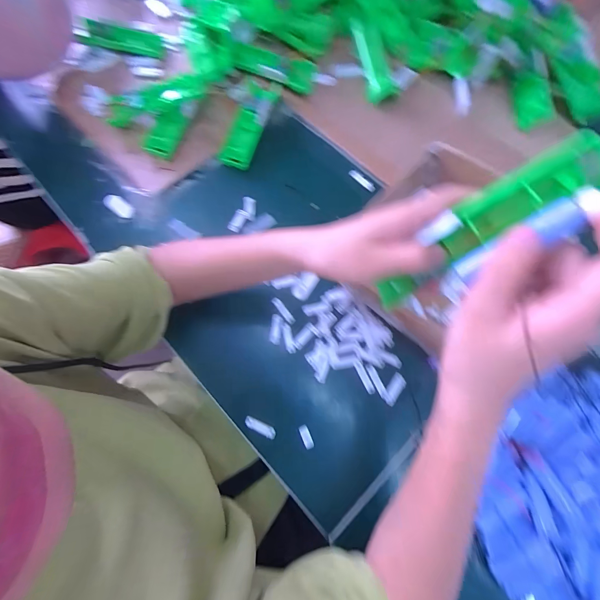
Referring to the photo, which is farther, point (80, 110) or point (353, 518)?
point (80, 110)

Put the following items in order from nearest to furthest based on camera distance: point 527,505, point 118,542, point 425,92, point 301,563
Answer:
1. point 118,542
2. point 301,563
3. point 527,505
4. point 425,92

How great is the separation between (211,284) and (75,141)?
1.376 ft

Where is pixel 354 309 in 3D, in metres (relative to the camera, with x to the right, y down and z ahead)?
(0.074, 0.013, 0.411)

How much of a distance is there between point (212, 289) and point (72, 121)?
45.0cm

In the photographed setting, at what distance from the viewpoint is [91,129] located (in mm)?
504

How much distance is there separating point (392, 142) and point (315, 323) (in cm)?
42.1

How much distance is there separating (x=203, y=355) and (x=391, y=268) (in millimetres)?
325

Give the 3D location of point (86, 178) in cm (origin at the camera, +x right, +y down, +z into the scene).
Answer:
(-35.2, -20.1, 49.3)

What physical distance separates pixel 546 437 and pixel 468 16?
68.3 centimetres

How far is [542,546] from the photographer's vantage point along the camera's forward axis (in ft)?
1.02

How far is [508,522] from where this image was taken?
1.046 ft

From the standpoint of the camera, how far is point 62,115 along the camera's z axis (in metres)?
0.53

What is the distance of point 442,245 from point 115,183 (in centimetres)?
50.0

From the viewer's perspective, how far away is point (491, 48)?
500 millimetres

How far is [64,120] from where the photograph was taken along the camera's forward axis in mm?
519

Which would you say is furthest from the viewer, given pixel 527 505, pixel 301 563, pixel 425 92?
pixel 425 92

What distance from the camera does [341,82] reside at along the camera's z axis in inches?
20.93

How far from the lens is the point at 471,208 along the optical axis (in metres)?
0.20

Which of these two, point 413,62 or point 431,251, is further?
point 413,62

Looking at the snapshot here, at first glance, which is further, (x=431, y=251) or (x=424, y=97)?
(x=424, y=97)

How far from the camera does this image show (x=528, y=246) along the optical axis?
16.3 cm

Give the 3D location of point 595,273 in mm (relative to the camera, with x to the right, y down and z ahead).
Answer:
(142, -13, 144)
